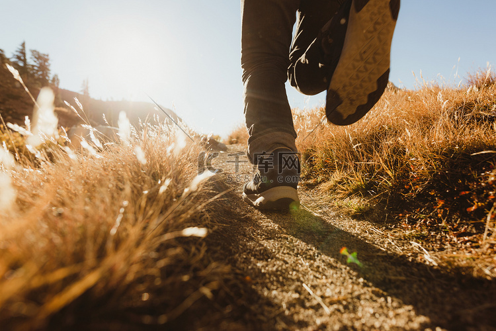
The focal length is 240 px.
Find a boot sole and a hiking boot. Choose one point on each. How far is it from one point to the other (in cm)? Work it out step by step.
Boot sole: at (274, 198), depth ≈ 45.0 cm
Hiking boot: at (274, 181), depth ≈ 45.2 cm
Offset in the image plane ≈ 3.2 cm
Depth offset = 45.2 - 45.0 = 0.2 cm
Distance = √(offset in the image plane² + depth offset²) = √(3.2² + 0.2²) = 3.2 cm
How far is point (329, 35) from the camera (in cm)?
43.5
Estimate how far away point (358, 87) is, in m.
0.43
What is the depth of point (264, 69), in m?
0.47
